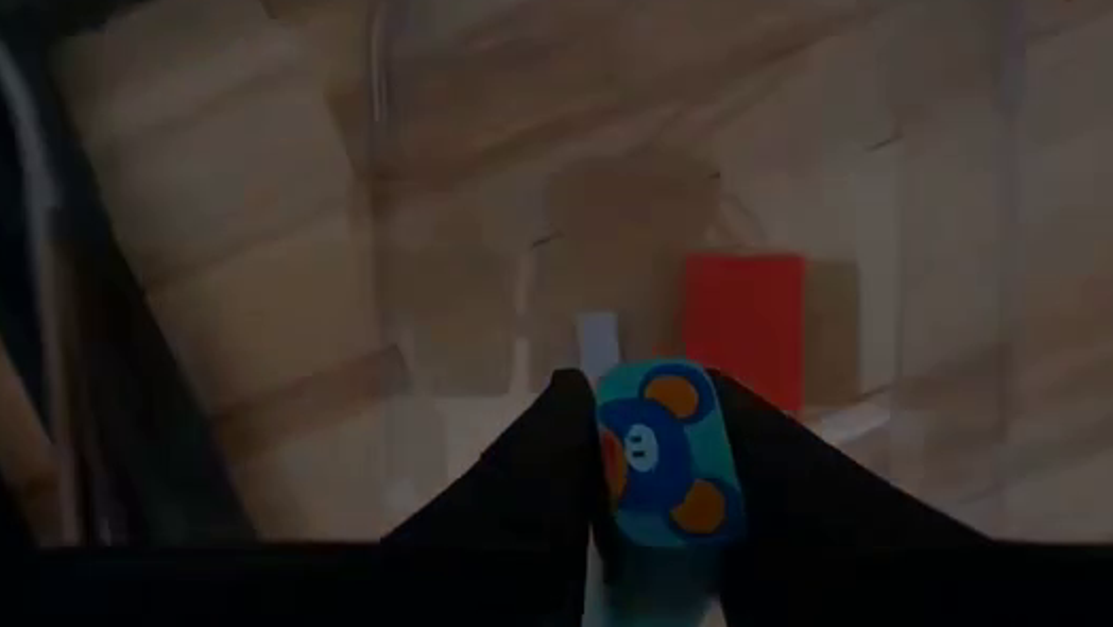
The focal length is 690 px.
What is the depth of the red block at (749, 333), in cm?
15.7
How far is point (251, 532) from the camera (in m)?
0.17
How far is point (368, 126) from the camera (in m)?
0.16
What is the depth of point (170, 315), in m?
0.17
